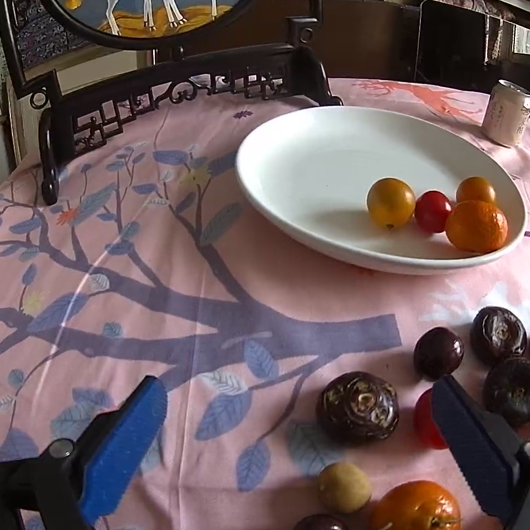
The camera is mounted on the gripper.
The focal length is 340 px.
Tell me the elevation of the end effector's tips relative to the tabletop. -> To bring its tips level with the tabletop, the hand must descend 1.9 inches.
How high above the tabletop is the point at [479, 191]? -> Relative to the tabletop, the height of the point at [479, 191] is 1.4 inches.
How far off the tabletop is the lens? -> The camera is 6.7 inches above the tabletop.
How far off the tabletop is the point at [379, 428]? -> Measured up from the tabletop, the point at [379, 428] is at 0.6 inches.
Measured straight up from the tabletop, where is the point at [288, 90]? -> Relative to the tabletop, the height of the point at [288, 90] is 0.6 inches.
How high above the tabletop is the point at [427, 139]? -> The point at [427, 139] is 0.7 inches above the tabletop.
